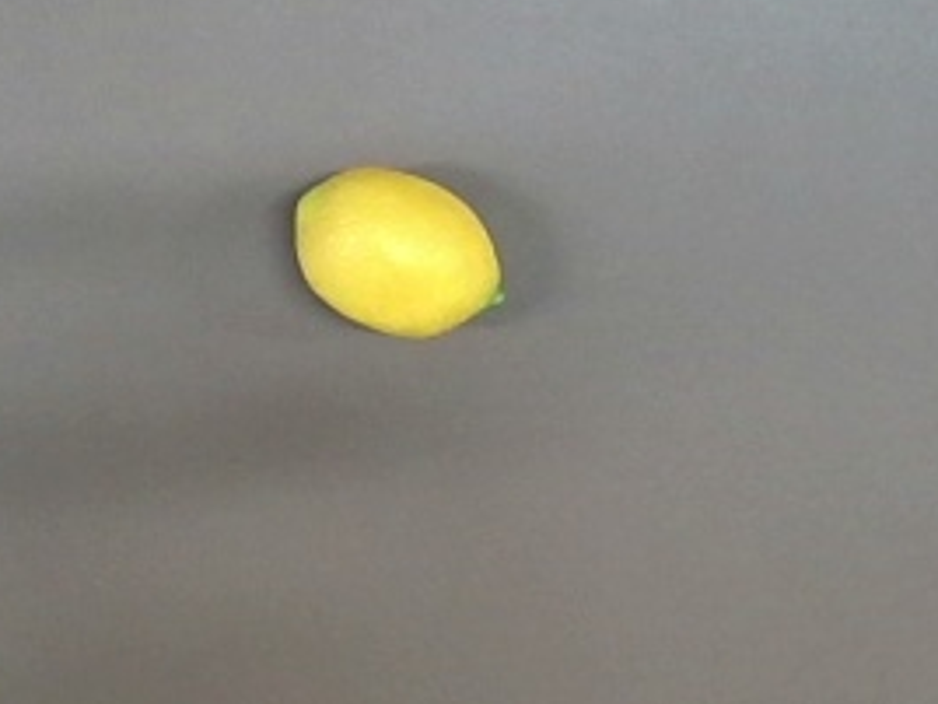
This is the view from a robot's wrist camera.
Quick one: is the lemon at (393, 246) under 0.05 metres wide?
A. No
B. Yes
A.

Tell me how far into the scene the lemon at (393, 246) sits, measured from the camera.
A. 0.53 metres
B. 1.04 metres
A.

